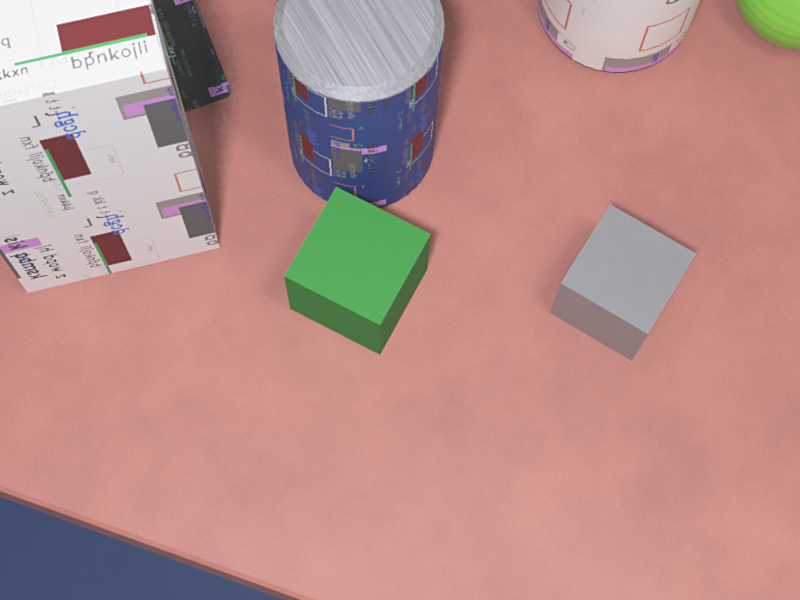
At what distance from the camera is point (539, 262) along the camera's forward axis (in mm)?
676

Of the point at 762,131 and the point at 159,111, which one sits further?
the point at 762,131

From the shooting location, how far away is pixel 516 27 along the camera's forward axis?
71.2cm

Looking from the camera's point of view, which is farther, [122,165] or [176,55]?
[176,55]

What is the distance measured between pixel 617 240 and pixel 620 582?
5.68 inches

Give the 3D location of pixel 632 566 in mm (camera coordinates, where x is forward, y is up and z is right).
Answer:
(635, -113, 98)

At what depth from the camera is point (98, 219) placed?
2.005ft

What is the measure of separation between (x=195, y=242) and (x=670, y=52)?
238 mm

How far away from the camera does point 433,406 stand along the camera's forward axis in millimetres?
655

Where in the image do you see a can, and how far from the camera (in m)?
(360,93), 0.569 m

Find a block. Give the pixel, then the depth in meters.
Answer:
[621, 282], 0.629 meters

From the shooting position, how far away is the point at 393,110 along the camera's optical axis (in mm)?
584

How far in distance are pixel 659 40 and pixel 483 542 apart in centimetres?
23.8

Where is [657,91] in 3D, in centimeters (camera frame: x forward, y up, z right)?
(70.3, 9.8, 12.1)

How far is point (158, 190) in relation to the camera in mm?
599

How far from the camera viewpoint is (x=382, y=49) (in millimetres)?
572

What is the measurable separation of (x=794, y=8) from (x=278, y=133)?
0.238 meters

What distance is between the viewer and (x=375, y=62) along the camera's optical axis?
57.1 centimetres

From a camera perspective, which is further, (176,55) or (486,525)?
(176,55)
